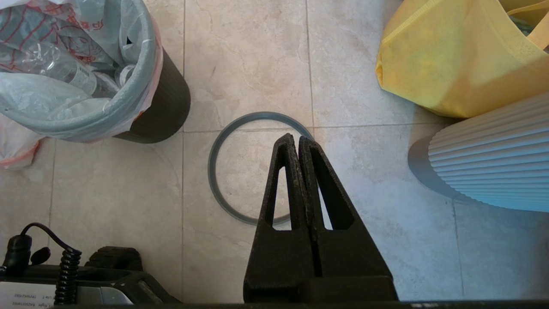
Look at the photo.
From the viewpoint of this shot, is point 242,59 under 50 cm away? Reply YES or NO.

NO

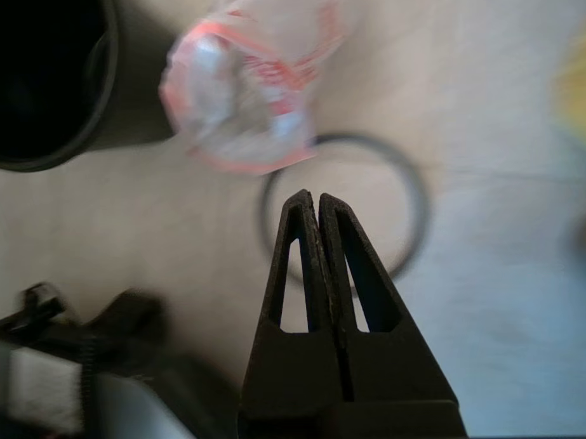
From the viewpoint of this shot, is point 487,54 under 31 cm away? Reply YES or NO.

NO

